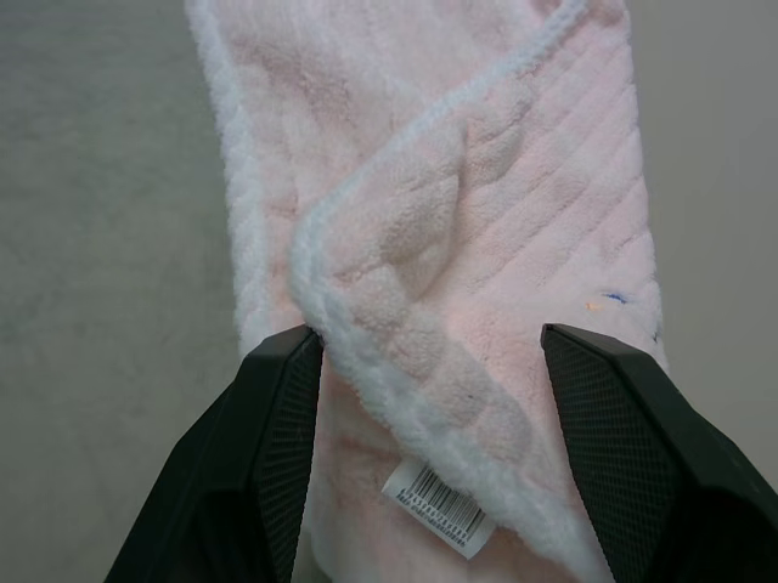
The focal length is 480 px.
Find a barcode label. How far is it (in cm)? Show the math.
Location: (437, 503)
Opposite edges: (394, 470), (486, 542)
Apparent span = sqrt((486 - 394)^2 + (542 - 470)^2) = 117 px
True span ≈ 2.2 cm
Depth = focal length * true span / apparent span = 480 * 2.2 / 117 = 9.0 cm
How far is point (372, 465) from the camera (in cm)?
9.5
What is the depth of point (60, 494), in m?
0.104
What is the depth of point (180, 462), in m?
0.064
